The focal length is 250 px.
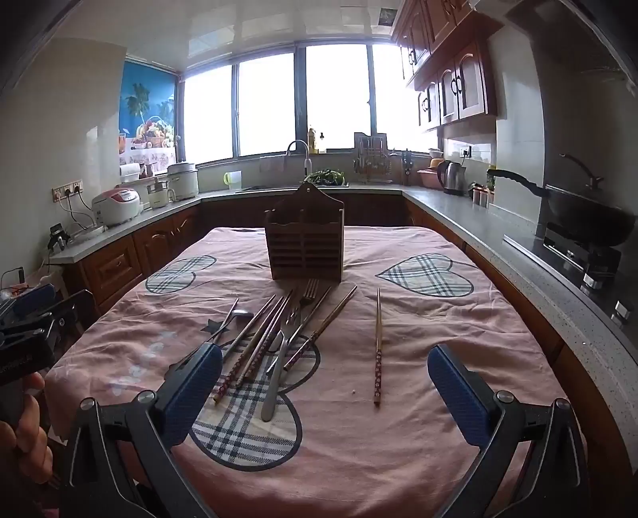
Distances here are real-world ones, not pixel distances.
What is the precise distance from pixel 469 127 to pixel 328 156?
116.3cm

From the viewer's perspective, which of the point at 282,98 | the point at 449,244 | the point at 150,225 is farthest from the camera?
the point at 282,98

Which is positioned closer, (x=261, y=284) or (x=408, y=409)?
(x=408, y=409)

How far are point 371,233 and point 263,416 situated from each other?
0.631 metres

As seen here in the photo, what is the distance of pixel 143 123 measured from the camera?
56.72 inches

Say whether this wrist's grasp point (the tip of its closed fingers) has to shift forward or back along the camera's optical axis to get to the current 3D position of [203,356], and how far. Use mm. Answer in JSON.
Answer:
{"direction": "back", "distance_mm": 42}

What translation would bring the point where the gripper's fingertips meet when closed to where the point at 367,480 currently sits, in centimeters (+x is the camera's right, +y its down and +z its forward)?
(3.4, 13.4, 1.7)

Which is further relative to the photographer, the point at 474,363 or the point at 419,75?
the point at 419,75

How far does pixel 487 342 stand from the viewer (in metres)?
0.269

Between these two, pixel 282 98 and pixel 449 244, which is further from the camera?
pixel 282 98

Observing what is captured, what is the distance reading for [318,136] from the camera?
1869 millimetres

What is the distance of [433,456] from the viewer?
0.154 metres

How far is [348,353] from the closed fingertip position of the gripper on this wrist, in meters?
0.182

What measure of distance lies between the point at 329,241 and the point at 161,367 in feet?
1.136

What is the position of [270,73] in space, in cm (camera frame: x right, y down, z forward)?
(-52.1, -194.6, 175.4)

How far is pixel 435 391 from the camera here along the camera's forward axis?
22.2 centimetres

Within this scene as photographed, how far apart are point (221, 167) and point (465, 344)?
2.357 metres

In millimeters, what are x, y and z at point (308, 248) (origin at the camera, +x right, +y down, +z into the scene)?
(-29, -47, 456)

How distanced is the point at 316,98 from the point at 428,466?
2.481 m

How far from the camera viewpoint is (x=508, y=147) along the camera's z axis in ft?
2.242

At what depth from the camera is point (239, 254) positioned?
0.617m

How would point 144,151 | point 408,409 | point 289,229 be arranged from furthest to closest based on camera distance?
1. point 144,151
2. point 289,229
3. point 408,409

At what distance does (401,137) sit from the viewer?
1.921m

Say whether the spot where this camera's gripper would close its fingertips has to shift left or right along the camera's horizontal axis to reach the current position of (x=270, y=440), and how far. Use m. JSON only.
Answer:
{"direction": "left", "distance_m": 0.051}

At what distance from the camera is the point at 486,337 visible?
0.282 m

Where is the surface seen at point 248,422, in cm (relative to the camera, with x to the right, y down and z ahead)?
(-7.6, 14.9, 20.4)

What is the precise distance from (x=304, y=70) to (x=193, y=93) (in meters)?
1.218
